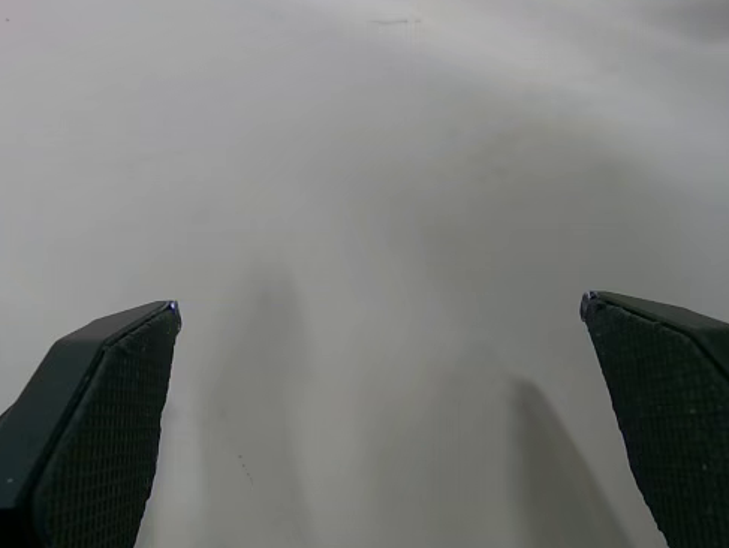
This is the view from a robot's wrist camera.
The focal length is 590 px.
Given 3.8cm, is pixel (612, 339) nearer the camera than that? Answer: No
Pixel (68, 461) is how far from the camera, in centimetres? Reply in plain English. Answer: Relative to the camera, pixel (68, 461) sits at a depth of 6cm.
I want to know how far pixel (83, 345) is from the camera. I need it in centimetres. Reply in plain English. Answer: The range from the camera to pixel (83, 345) is 7cm.
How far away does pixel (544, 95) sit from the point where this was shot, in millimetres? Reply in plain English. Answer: Looking through the camera, pixel (544, 95) is about 184mm away.
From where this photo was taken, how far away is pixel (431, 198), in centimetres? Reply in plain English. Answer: Measured from the camera, pixel (431, 198) is 16cm away.
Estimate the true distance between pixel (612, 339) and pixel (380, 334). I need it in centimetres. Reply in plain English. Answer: The distance of pixel (612, 339) from pixel (380, 334) is about 5cm.
